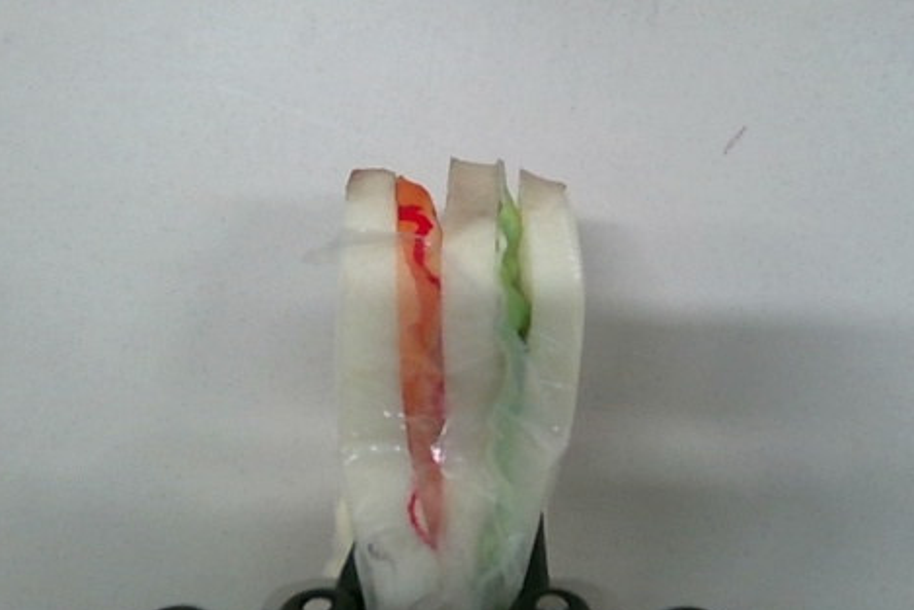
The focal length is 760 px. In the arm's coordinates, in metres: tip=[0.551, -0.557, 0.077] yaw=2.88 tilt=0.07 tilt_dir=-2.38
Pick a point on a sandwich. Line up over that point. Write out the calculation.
Sandwich: at (460, 394)
Going straight down, the gripper lands at: (457, 546)
Offset right in the image ≈ 0.003 m
Offset up in the image ≈ 0.040 m
Image right, in the arm's axes = (cos(yaw), sin(yaw)) = (cos(2.88), sin(2.88)) = (-0.966, 0.259)
Image up, in the arm's axes = (-sin(yaw), cos(yaw)) = (-0.259, -0.966)
Move = offset right × image right + offset up × image up = 0.003 × (-0.966, 0.259) + 0.040 × (-0.259, -0.966) = (-0.013, -0.038) m
New position = tip + move = (0.551, -0.557) + (-0.013, -0.038) = (0.538, -0.595) m
Length of the move = √((-0.013)² + (-0.038)²) = 0.040 m
Lined up already (within 0.02 m)? 0.040 ≥ 0.02, so no
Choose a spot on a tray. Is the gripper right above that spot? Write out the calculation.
Tray: at (860, 215)
Going straight down, the gripper lands at: (457, 546)
Offset right in the image ≈ 0.121 m
Offset up in the image ≈ 0.070 m
Image right, in the arm's axes = (cos(yaw), sin(yaw)) = (cos(2.88), sin(2.88)) = (-0.966, 0.259)
Image up, in the arm's axes = (-sin(yaw), cos(yaw)) = (-0.259, -0.966)
Move = offset right × image right + offset up × image up = 0.121 × (-0.966, 0.259) + 0.070 × (-0.259, -0.966) = (-0.135, -0.036) m
New position = tip + move = (0.551, -0.557) + (-0.135, -0.036) = (0.416, -0.593) m
Length of the move = √((-0.135)² + (-0.036)²) = 0.140 m
Lined up (within 0.02 m)? 0.140 ≥ 0.02, so no
